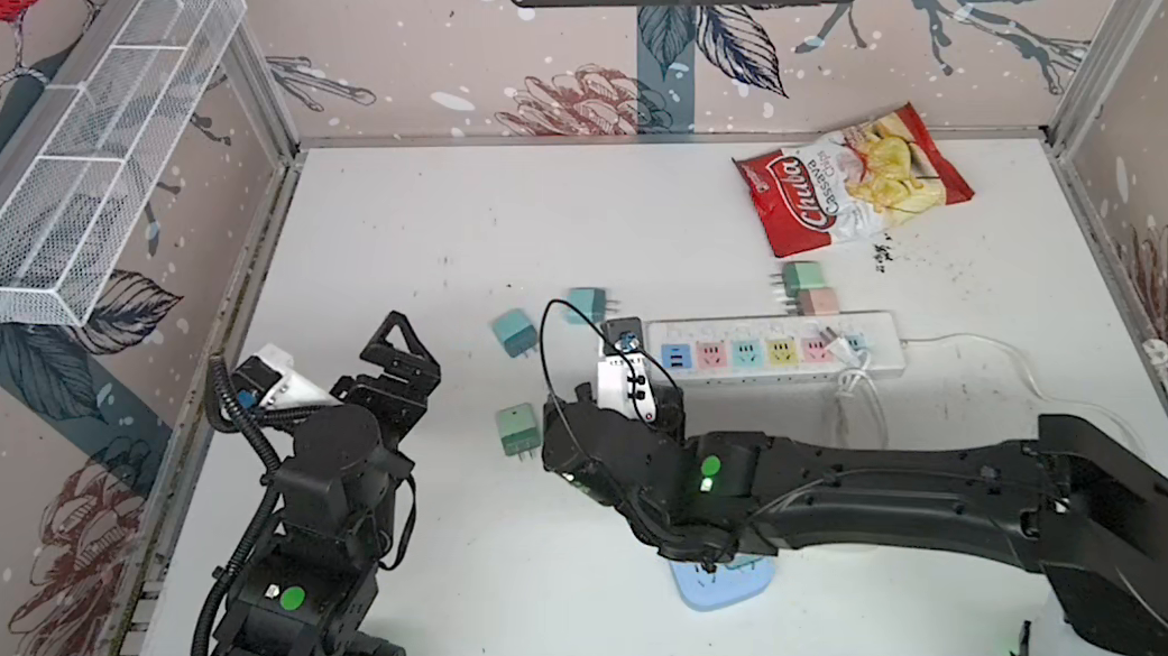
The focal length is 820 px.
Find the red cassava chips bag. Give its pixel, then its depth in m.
(858, 179), 1.105 m
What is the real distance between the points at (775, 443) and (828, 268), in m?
0.547
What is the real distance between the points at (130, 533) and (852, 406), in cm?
82.1
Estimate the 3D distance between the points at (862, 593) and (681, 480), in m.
0.346
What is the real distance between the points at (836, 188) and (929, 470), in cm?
65.0
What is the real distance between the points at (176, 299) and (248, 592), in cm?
57.0
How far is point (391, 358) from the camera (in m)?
0.672
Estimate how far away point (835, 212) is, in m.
1.115
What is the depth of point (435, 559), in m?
0.870
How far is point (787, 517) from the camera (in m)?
0.533
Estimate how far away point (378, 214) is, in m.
1.160
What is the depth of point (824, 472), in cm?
53.7
